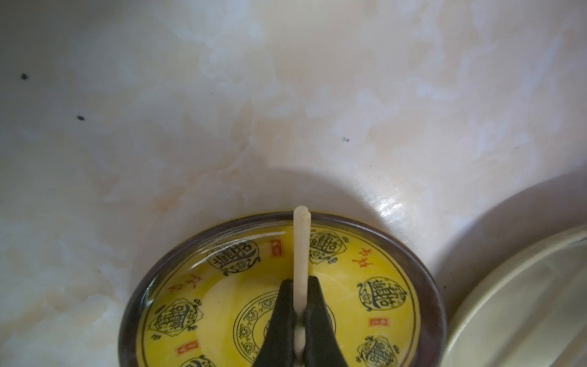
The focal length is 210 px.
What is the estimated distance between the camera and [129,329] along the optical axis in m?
0.088

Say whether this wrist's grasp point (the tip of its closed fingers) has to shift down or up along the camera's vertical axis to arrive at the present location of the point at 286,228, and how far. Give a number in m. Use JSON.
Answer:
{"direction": "up", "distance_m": 0.029}

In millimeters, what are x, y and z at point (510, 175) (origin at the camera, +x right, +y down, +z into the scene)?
(103, 0, 99)

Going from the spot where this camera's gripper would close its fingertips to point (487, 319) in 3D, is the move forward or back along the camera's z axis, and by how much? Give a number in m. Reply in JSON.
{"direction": "forward", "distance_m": 0.022}

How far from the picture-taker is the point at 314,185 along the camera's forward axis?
0.308 feet

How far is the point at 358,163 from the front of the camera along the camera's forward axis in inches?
3.63

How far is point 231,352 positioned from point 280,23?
151 mm

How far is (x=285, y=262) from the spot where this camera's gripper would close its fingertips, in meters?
0.013

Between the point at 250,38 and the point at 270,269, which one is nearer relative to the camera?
the point at 250,38

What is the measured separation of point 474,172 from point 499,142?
1.6 centimetres

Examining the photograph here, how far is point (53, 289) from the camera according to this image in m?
0.099

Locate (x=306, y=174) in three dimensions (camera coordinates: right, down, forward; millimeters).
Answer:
(5, -1, 92)

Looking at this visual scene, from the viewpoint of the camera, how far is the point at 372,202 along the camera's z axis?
0.321 ft

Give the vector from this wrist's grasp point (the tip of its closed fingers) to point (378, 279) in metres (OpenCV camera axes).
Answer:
(0.040, -0.003, 0.005)

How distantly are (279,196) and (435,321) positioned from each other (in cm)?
9.5

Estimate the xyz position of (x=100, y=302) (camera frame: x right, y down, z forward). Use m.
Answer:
(-0.098, 0.060, 0.103)

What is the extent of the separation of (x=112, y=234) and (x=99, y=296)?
0.116 feet

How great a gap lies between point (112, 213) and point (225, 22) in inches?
3.52

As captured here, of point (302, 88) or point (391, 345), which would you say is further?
point (391, 345)

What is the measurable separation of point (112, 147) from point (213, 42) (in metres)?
0.057

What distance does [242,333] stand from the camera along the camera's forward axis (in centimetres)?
10.9

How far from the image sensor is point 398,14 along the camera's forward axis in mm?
78

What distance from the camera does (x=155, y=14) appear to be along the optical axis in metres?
0.073

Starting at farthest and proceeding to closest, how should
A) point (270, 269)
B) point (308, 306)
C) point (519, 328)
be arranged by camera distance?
1. point (519, 328)
2. point (270, 269)
3. point (308, 306)

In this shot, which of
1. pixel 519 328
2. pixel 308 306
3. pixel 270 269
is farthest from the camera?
pixel 519 328

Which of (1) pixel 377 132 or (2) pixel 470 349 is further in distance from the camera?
(2) pixel 470 349

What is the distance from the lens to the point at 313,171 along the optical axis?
92mm
